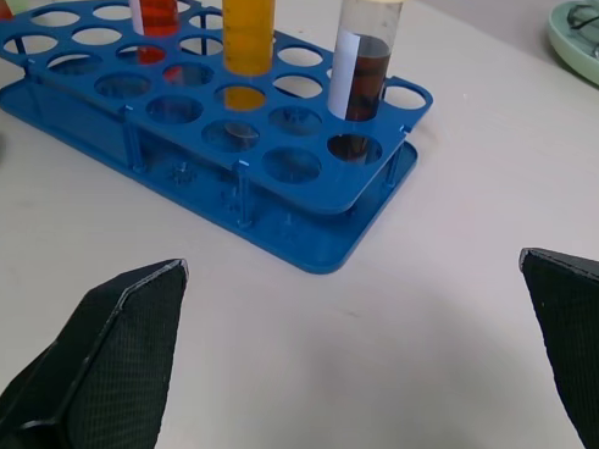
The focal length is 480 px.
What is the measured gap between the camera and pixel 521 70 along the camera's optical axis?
41.6 centimetres

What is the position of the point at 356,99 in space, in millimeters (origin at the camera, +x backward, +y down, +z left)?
(-243, -63, -29)

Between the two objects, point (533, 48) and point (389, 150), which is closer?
point (389, 150)

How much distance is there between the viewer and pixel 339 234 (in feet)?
0.821

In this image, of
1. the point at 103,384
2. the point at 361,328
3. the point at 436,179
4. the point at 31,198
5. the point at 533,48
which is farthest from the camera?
the point at 533,48

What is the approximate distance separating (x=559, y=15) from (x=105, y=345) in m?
0.542

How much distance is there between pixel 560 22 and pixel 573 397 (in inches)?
19.38

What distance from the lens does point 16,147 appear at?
0.276 meters

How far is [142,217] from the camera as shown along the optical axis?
247 millimetres

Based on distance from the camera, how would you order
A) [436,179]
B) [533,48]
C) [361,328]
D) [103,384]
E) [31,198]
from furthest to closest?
[533,48]
[436,179]
[31,198]
[361,328]
[103,384]

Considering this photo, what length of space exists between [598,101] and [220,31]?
31.0 cm

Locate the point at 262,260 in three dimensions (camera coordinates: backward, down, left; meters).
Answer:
(-0.236, 0.018, 0.018)

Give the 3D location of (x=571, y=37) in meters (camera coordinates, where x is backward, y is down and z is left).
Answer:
(-0.440, -0.174, -0.253)

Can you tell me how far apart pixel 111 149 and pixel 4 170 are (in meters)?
0.056

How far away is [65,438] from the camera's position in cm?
5.6

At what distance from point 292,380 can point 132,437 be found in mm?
126

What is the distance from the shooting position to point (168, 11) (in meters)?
0.290

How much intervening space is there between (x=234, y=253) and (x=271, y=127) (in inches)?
2.55

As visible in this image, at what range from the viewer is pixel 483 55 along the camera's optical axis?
1.403 ft

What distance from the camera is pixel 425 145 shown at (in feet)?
1.041

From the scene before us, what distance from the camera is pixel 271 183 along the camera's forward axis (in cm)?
20.9

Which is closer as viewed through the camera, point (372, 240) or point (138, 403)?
point (138, 403)

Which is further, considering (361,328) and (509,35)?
(509,35)
